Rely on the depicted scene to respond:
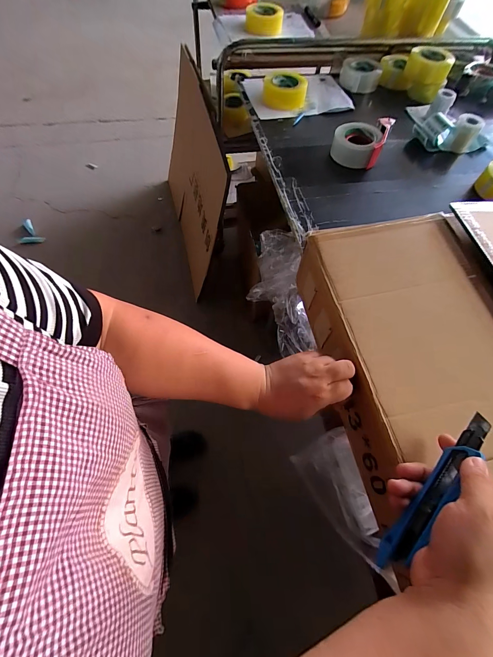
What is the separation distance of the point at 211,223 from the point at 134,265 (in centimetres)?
77.0

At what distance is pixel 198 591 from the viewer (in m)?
0.870

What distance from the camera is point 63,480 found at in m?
0.180

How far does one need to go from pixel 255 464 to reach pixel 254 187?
3.717 ft

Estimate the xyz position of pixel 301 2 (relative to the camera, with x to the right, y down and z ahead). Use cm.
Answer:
(22.7, -133.7, 120.8)

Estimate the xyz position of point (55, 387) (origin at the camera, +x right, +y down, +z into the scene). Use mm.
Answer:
(-129, 40, 199)

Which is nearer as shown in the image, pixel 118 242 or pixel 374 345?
pixel 374 345

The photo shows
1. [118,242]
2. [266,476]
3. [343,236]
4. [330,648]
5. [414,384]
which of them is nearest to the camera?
[330,648]

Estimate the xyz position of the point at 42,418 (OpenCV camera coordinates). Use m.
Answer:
(-0.127, 0.056, 0.183)

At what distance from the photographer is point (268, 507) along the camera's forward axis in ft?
3.247

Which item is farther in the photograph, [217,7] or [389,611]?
[217,7]

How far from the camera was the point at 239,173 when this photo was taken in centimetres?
163.0

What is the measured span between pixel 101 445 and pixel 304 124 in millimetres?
958

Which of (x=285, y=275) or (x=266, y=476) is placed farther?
(x=266, y=476)

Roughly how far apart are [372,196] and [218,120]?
2.345ft

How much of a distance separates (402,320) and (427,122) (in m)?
0.721

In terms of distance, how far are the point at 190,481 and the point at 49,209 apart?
1.730 metres

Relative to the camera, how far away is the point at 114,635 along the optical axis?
0.181 metres

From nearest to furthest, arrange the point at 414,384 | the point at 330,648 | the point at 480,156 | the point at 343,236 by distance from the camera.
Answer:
the point at 330,648 → the point at 414,384 → the point at 343,236 → the point at 480,156

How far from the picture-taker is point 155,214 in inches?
69.17

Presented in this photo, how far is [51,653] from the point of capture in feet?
0.488

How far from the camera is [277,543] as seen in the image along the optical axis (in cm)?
91.4

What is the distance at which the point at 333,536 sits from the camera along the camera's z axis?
853 mm
